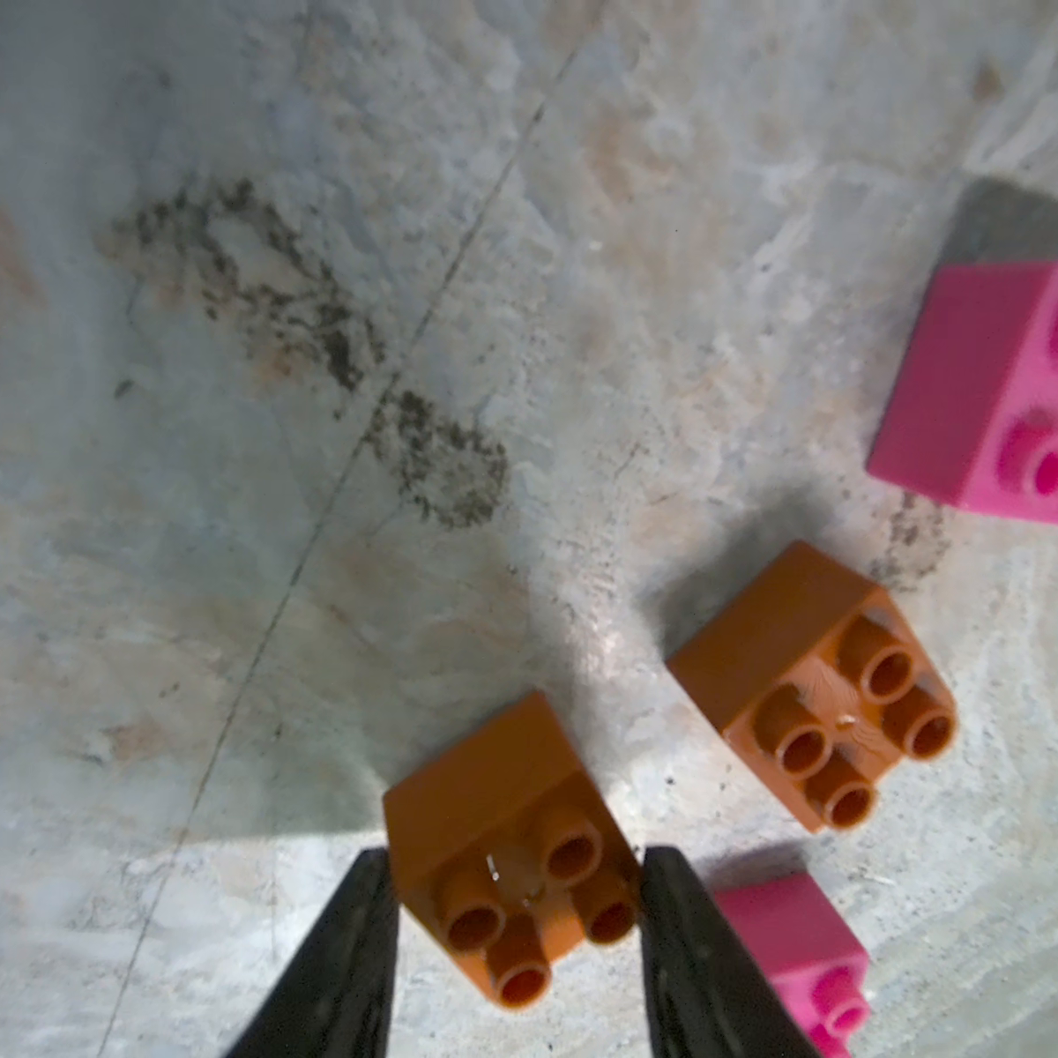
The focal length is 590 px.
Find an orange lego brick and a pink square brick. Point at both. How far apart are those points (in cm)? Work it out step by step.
Orange lego brick: pixel (809, 677), depth ~ 9.0 cm
Pink square brick: pixel (1056, 358), depth ~ 7.9 cm
Difference across the image ~ 5.1 cm
Depth difference = 9.0 - 7.9 = 1.1 cm
Total distance = sqrt(difference across the image**2 + depth difference**2) = sqrt(5.1**2 + 1.1**2) = 5.2 cm
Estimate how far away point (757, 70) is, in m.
0.078
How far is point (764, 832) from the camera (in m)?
0.127
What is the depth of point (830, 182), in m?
0.085
